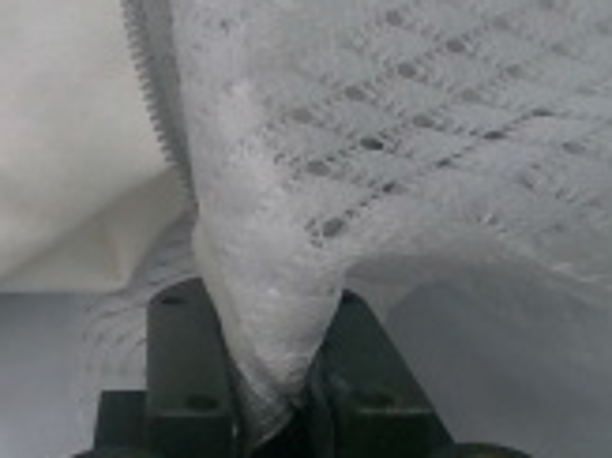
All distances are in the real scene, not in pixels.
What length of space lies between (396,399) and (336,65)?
3.3 centimetres

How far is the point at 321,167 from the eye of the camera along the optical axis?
0.084 meters

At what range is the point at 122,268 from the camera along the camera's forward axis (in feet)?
0.550

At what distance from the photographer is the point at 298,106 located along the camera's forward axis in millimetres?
82

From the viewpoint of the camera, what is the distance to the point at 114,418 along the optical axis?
0.084 meters

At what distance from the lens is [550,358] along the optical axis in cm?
17.9

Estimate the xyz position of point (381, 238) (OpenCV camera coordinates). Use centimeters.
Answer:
(0.7, 0.1, 8.7)

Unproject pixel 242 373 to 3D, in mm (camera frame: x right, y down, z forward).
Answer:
(-7, 16, 89)

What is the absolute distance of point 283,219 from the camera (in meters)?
0.084

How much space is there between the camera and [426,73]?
84 millimetres

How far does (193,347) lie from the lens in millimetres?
89

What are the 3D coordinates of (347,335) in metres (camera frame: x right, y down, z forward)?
(0.004, 0.012, 0.093)

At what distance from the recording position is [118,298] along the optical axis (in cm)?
17.2

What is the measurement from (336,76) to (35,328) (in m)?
0.117

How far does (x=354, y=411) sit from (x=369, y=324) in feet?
0.062

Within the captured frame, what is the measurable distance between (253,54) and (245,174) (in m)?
0.012

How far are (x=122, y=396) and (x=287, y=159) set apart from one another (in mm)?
31
